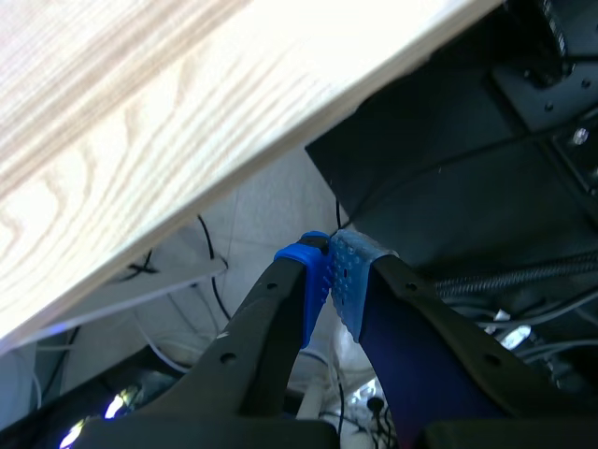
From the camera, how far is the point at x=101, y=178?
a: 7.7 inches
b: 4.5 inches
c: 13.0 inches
b
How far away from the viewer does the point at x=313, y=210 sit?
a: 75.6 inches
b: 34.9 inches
b
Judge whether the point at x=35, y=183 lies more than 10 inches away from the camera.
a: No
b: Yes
a
